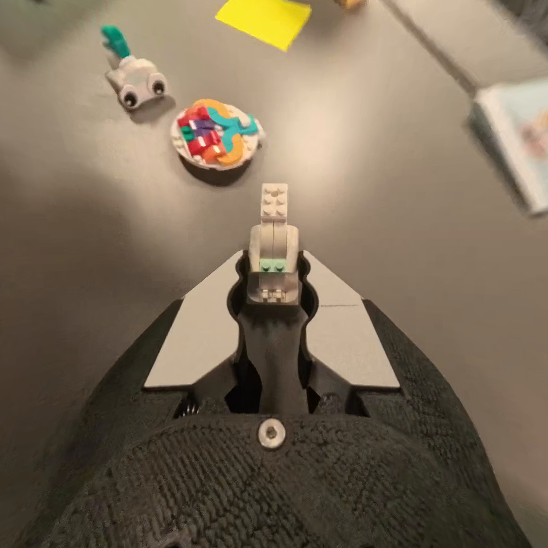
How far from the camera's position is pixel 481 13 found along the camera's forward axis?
310 mm

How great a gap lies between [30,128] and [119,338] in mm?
169

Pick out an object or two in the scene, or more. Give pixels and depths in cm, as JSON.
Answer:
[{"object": "white build", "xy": [274, 237], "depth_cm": 13.6}]

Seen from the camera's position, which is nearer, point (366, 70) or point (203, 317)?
point (203, 317)

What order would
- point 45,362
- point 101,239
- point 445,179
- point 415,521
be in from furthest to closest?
1. point 445,179
2. point 101,239
3. point 45,362
4. point 415,521

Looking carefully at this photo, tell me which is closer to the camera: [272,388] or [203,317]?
[203,317]

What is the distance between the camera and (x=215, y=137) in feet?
0.53

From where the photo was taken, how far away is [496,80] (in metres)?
0.27

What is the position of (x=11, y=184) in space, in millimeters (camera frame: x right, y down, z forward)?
(-171, -58, 150)

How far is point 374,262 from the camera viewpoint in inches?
6.74

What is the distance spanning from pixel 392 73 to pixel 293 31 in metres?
0.11

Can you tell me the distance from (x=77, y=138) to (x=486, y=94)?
14.34 inches

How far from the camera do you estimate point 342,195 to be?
0.19 metres

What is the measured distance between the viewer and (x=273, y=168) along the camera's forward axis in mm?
184

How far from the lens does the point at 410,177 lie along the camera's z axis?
7.97 inches

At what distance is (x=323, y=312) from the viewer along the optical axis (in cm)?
8.8

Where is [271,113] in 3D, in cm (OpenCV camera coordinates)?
(-0.2, -14.1, 20.3)

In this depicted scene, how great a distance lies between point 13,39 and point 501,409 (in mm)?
459
